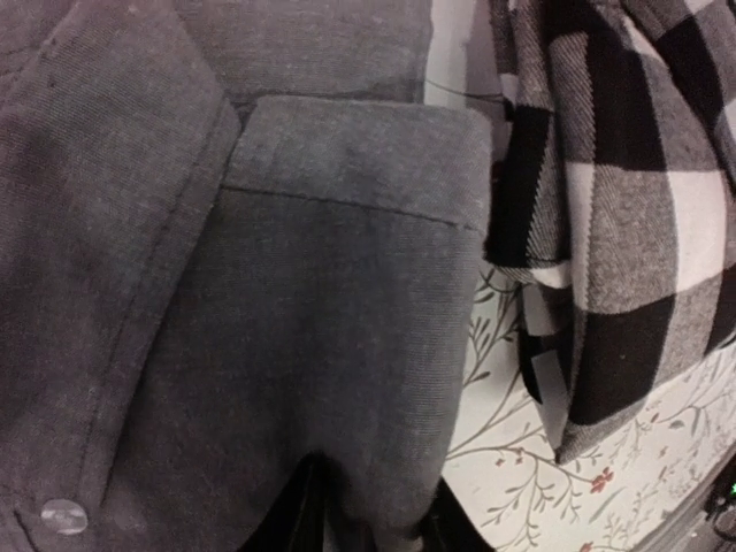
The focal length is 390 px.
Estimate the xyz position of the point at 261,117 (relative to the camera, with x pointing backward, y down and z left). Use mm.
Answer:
(-76, -32, 22)

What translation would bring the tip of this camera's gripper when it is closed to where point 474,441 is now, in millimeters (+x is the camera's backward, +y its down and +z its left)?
(-32, 8, -38)

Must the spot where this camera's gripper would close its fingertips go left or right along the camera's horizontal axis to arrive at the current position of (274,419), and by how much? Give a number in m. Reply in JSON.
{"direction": "left", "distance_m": 0.022}

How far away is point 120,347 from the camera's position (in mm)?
65

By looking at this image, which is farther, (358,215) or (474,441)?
(474,441)

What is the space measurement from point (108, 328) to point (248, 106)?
0.176 ft

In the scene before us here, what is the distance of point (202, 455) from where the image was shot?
82 mm

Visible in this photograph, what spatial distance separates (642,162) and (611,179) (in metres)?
0.02

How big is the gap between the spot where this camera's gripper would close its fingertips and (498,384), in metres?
0.06

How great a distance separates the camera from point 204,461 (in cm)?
8.2

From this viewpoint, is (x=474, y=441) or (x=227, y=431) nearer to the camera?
(x=227, y=431)

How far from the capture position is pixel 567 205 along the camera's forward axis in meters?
0.08

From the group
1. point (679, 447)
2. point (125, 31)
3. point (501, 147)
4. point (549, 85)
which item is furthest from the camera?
point (679, 447)

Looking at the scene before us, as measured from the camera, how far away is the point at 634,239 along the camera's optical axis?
0.08m

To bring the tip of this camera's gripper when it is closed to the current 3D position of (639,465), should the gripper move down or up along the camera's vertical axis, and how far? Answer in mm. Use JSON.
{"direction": "down", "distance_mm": 63}

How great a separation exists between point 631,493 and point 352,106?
0.857 ft

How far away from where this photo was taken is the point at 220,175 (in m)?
0.07

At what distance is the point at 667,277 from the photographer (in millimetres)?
86

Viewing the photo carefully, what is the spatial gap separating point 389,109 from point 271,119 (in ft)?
0.08

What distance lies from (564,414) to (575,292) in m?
0.04

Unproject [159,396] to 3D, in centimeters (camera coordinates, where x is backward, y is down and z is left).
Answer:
(-7.9, 2.9, 4.7)

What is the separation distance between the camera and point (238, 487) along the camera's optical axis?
8.4 cm

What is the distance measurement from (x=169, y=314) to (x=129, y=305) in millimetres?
15

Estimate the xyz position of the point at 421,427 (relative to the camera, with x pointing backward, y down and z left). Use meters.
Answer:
(-0.067, 0.029, -0.010)

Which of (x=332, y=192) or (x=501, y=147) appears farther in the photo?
(x=501, y=147)

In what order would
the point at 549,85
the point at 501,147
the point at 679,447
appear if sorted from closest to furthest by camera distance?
1. the point at 549,85
2. the point at 501,147
3. the point at 679,447

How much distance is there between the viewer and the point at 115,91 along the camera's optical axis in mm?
52
